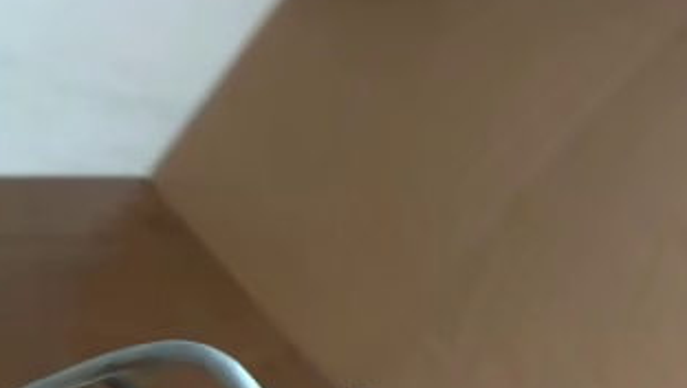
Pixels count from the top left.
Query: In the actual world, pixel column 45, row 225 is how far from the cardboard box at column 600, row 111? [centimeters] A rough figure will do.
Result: approx 65 cm
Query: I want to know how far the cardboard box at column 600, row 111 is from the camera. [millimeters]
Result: Roughly 840 mm.
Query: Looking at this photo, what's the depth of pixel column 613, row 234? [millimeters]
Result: 842 mm.
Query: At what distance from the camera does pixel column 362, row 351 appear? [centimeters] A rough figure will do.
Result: The depth is 96 cm.
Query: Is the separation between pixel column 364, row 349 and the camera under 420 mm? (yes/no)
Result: No.
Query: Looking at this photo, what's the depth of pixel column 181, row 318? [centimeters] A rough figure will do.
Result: 84 cm.
